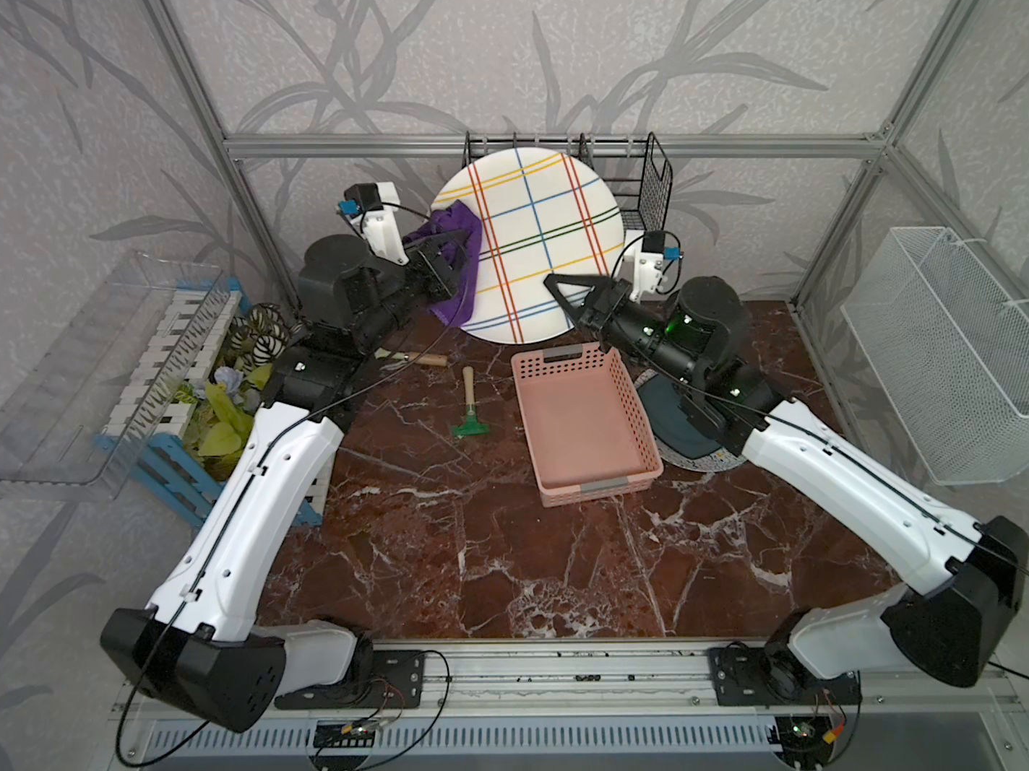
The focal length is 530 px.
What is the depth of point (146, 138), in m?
0.80
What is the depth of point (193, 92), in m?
0.86
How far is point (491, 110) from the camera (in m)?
0.93
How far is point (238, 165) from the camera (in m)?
0.98
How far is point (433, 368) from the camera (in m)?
1.11
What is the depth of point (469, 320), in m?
0.63
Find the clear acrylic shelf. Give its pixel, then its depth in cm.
(95, 388), 70.9 cm
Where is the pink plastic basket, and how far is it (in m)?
(585, 421), 1.002 m
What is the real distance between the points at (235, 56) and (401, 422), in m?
0.68
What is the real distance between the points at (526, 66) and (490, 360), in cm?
55.6
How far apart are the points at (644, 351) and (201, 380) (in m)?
0.61
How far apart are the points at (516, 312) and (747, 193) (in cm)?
68.1
